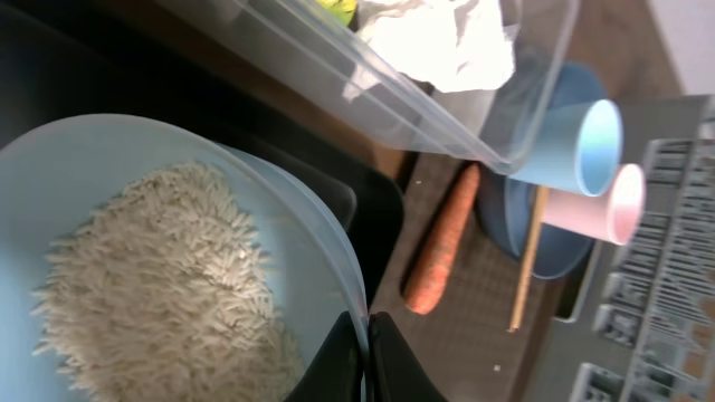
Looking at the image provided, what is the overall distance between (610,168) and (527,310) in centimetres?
20.1

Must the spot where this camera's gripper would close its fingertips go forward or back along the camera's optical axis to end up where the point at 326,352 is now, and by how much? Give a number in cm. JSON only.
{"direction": "back", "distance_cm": 2.5}

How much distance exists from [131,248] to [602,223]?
357 millimetres

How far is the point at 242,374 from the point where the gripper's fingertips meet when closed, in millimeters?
45

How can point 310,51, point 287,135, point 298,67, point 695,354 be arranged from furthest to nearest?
point 695,354 > point 287,135 > point 298,67 > point 310,51

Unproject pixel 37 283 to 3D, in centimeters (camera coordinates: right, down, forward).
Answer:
(-9.6, 2.4, 10.7)

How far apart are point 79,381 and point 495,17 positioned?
26.5 cm

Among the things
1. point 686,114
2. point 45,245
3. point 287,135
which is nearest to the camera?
point 45,245

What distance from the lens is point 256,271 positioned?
0.375ft

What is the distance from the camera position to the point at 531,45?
0.743 ft

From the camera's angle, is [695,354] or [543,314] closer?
[543,314]

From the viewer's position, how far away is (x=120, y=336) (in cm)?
11.3

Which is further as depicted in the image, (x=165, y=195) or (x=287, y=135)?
(x=287, y=135)

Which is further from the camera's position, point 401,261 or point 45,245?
point 401,261

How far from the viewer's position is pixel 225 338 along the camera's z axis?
113 mm

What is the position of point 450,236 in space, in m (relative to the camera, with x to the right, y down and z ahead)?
(0.072, 0.028, 0.289)

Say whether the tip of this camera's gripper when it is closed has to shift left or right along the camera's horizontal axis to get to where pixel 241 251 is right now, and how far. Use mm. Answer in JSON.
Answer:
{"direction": "left", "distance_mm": 36}

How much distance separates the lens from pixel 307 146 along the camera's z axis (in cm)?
22.1

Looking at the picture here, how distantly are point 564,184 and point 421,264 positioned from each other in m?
0.131

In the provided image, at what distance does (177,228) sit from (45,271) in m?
0.040

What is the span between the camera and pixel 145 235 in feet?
0.369

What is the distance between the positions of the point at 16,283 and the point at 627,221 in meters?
0.439

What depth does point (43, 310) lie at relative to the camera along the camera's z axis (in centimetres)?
10.9

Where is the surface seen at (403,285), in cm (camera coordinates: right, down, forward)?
(3.6, 6.9, 29.8)

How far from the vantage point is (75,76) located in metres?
0.160

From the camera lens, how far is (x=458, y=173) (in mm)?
320

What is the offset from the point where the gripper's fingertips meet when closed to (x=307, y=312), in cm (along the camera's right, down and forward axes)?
(-1.5, 0.1, 1.9)
